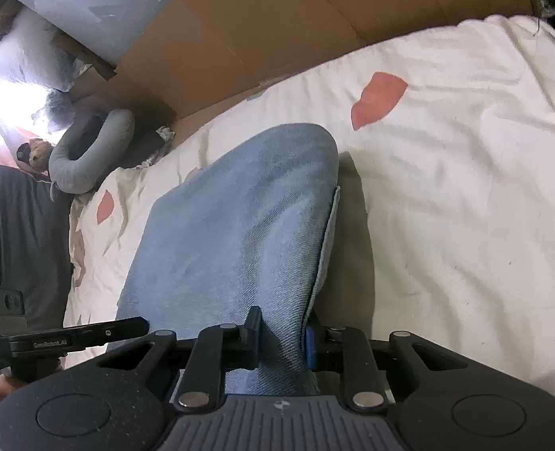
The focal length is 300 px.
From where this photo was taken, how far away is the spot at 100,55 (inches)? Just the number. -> 21.2
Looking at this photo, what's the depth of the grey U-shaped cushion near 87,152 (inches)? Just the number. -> 23.2
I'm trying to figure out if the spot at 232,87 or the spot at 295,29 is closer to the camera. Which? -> spot at 295,29
